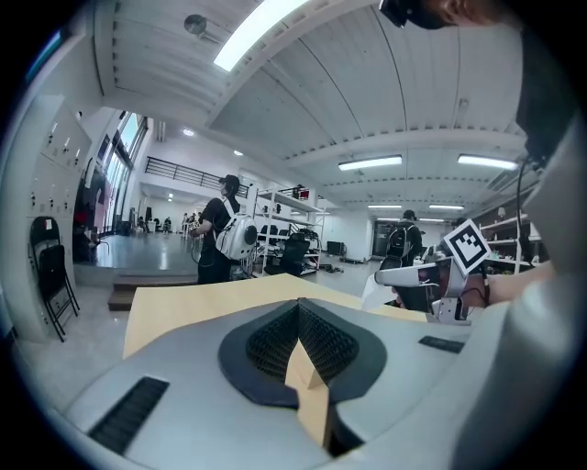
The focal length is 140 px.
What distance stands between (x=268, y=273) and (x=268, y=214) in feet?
3.444

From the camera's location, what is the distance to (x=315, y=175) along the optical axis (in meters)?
3.716

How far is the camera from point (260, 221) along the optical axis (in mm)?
6784

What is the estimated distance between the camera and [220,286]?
2.193 feet

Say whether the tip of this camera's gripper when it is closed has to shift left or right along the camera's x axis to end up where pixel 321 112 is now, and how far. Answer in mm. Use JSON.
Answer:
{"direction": "right", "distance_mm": 358}

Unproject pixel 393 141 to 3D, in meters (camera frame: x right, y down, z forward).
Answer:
(1.504, -1.433, 1.631)

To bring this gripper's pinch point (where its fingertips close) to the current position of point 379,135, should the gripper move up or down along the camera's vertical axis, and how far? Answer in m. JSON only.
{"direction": "up", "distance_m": 1.646}

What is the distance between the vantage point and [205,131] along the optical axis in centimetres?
170.9

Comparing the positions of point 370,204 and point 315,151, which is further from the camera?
point 370,204

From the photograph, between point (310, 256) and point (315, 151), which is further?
point (310, 256)

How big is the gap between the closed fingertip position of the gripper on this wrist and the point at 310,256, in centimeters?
356.4

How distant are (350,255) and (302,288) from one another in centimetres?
531.0

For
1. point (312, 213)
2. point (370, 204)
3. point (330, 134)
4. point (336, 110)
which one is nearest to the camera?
point (336, 110)

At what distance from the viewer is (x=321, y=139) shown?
7.157 feet

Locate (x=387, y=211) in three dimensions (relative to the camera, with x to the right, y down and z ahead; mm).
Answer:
(3707, -928, 4934)

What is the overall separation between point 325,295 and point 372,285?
23.63 inches

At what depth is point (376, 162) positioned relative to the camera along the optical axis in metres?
1.980

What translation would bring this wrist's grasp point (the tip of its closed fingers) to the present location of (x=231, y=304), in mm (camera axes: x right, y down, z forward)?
(-284, 248, 419)

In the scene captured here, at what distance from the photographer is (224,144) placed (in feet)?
6.933

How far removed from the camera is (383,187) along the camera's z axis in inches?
143.70

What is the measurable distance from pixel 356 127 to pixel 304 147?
1091mm

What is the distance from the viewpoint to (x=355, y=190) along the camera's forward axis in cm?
428.0

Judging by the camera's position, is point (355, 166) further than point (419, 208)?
No

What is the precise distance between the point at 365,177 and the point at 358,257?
11.001ft

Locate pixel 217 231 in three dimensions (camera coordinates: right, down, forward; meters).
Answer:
(-0.725, -0.026, 1.193)

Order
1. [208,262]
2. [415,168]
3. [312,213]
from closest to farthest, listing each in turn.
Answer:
[208,262], [415,168], [312,213]

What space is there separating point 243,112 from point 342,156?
6.574ft
